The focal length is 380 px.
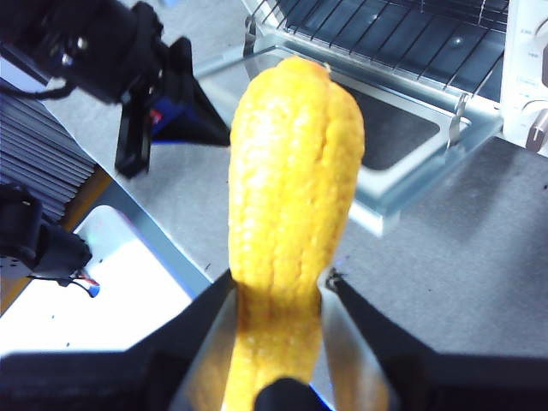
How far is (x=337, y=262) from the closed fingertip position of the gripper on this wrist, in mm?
249

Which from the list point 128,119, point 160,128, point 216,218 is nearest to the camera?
point 128,119

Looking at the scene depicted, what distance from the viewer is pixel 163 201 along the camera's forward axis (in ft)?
1.64

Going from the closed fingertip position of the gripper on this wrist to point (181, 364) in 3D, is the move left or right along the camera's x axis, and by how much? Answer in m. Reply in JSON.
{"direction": "left", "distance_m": 0.018}

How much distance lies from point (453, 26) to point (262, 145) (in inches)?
15.99

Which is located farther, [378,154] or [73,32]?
[378,154]

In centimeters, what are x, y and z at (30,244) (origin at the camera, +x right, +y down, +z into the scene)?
(-28.0, 4.5, 43.4)

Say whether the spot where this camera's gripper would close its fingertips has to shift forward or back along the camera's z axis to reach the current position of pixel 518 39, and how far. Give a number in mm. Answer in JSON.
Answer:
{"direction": "forward", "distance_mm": 94}

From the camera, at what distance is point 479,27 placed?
1.323 ft

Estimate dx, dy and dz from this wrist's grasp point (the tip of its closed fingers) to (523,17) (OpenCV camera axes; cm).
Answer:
(13.4, -12.9, 7.9)

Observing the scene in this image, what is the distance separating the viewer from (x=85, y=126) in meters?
0.63

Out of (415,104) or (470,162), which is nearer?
(470,162)

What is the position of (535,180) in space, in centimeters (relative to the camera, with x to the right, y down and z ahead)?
(21.9, -2.1, 33.3)

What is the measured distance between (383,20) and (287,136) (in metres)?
0.41

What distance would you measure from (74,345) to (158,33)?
15.24 inches

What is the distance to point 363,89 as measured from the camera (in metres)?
0.44

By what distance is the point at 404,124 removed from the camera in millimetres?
402

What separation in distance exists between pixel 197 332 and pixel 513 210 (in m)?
0.33

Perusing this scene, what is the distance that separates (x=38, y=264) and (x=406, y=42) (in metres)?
0.49

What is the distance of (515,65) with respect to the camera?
247mm

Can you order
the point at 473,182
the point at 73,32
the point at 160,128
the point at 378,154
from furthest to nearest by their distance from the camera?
the point at 378,154, the point at 473,182, the point at 160,128, the point at 73,32

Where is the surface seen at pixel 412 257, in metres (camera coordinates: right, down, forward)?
(0.119, 0.048, 0.349)

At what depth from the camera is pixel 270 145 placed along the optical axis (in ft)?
0.33

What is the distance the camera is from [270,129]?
101mm

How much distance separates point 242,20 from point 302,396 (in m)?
0.58

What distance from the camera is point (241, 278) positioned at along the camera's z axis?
0.376ft

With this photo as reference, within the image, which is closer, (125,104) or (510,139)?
(125,104)
